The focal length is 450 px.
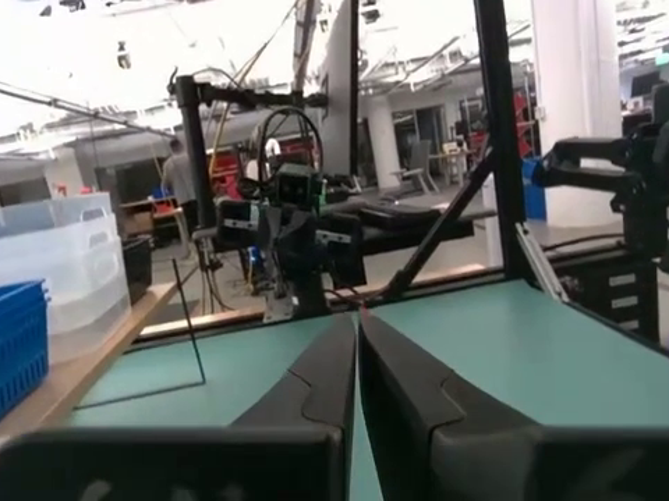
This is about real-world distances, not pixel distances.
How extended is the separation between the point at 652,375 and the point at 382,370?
0.395 m

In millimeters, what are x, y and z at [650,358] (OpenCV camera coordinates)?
(272, 93, 398)

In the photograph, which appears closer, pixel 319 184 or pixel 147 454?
pixel 147 454

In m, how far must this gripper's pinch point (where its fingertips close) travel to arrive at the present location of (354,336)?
0.017

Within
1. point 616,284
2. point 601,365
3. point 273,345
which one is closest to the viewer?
point 601,365

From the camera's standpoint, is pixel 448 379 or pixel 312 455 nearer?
pixel 312 455

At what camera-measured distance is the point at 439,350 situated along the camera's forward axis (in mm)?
477

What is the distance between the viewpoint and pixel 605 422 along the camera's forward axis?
337mm

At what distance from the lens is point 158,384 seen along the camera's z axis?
1.668 ft

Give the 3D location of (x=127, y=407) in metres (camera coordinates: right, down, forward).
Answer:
(-0.224, 0.169, 0.474)

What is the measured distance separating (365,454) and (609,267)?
2.130 feet

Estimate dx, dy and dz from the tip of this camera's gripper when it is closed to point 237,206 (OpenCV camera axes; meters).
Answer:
(-0.135, -0.079, 0.489)

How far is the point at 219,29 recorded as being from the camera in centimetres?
361.8

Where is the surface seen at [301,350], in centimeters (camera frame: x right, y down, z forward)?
(-3.9, 11.7, 52.8)

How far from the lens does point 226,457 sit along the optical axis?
0.035m

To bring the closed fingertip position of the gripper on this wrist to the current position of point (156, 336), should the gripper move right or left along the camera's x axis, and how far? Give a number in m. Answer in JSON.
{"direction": "left", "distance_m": 0.268}

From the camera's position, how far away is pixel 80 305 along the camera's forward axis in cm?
37.7

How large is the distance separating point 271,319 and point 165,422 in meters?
0.221

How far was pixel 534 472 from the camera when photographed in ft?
0.121

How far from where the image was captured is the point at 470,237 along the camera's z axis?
2.635 feet

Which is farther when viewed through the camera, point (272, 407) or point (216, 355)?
point (216, 355)

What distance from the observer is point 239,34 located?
3638mm

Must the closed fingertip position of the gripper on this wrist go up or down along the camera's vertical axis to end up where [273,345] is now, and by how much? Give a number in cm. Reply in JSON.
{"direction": "down", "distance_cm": 9.6}

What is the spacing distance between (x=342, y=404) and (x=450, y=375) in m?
0.021

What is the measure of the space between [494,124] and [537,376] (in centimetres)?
46.4

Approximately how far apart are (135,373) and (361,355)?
1.741 ft

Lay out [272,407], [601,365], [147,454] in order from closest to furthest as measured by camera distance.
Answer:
[147,454]
[272,407]
[601,365]
